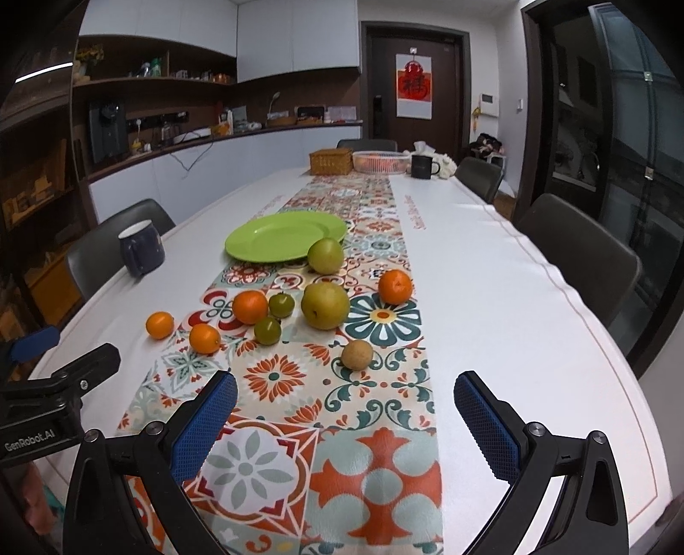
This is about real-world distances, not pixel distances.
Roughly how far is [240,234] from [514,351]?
47.9cm

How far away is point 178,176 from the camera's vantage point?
1091 millimetres

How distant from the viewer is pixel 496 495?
0.410 feet

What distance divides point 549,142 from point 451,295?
1.96 metres

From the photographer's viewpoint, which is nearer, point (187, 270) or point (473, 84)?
point (187, 270)

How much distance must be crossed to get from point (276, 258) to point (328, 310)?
164 millimetres

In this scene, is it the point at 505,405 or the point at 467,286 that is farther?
the point at 467,286

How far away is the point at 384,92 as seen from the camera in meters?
1.89

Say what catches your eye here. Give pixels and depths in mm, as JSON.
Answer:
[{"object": "large pear", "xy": [325, 305], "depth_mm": 251}, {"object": "green plate", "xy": [285, 236], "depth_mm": 474}, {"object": "patterned runner", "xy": [274, 465], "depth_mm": 158}, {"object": "small brown fruit", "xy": [355, 353], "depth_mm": 222}]

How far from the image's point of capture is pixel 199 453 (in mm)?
68

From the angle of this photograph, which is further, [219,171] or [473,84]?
[473,84]

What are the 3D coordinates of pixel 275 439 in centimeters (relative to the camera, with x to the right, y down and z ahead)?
(-5.4, 11.2, 17.6)

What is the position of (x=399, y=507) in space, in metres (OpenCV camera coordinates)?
(0.036, 0.143, 0.131)

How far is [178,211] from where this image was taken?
45.15 inches

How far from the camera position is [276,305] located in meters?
0.28

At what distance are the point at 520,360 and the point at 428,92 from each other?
258.9 centimetres

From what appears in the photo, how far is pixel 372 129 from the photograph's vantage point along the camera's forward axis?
2.08 m

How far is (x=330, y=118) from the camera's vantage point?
191.1 centimetres
